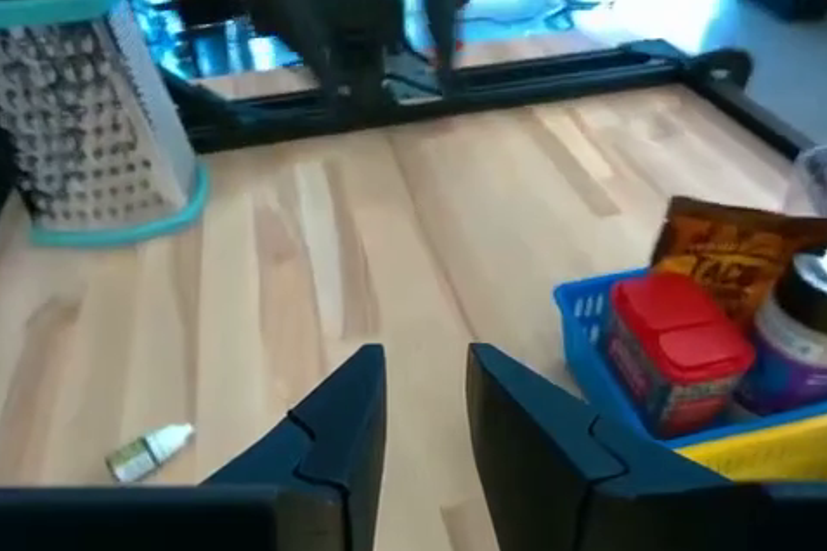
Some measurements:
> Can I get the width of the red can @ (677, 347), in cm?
About 5.8 centimetres.
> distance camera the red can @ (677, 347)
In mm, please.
Roughly 267 millimetres from the viewpoint.
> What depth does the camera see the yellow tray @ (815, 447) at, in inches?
I'd estimate 10.8 inches.
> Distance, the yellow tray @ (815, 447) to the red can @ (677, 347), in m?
I get 0.088 metres.
